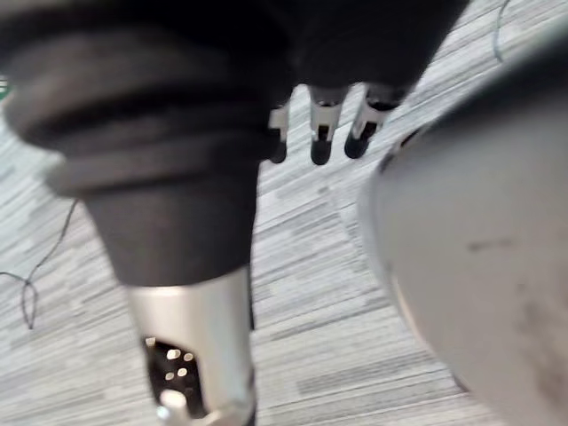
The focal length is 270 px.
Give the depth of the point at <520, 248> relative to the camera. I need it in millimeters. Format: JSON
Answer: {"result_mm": 117}
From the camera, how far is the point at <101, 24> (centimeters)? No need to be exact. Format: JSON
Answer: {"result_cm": 4}
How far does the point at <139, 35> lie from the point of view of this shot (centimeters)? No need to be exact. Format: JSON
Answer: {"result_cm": 4}
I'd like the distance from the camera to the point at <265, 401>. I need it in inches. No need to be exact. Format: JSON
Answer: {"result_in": 24}
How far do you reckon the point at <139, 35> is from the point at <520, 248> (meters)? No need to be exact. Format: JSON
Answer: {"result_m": 0.15}
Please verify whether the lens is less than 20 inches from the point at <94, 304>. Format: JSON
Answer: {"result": false}
